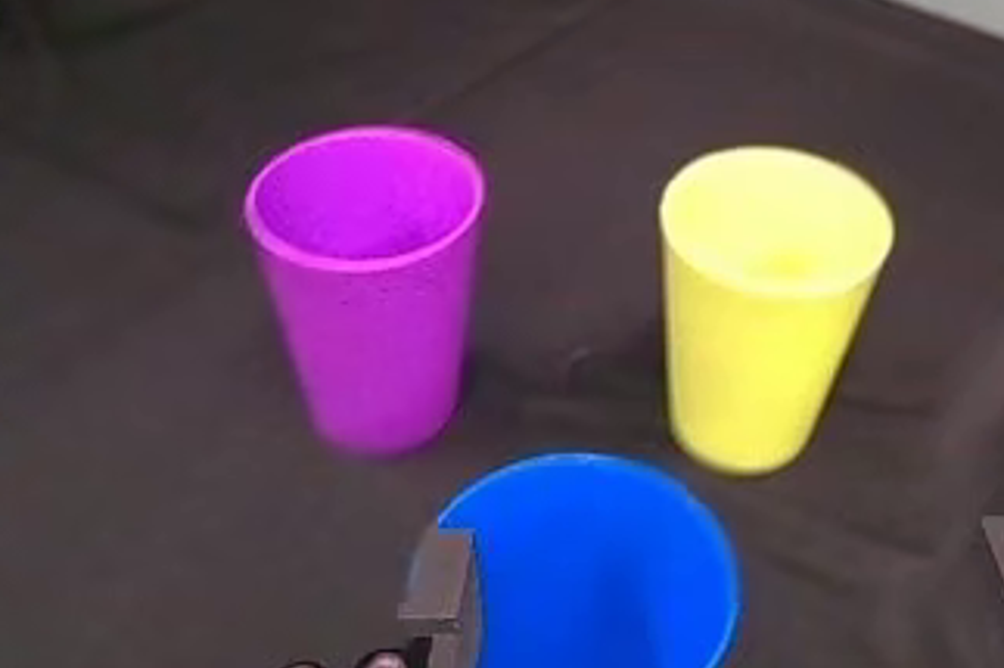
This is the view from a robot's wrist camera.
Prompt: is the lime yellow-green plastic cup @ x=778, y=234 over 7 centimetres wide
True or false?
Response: false

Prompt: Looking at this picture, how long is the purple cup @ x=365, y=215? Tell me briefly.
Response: Roughly 9.5 centimetres at its longest.

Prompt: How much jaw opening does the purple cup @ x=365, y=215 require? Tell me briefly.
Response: About 5.4 centimetres across.

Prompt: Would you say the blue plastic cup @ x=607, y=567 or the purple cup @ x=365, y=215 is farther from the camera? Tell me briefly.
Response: The purple cup sits farther back.

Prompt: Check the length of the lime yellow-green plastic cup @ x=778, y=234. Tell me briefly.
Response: It's about 9.5 centimetres long.

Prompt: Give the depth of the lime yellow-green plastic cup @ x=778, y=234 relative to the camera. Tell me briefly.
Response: The camera is 37.2 centimetres from the lime yellow-green plastic cup @ x=778, y=234.

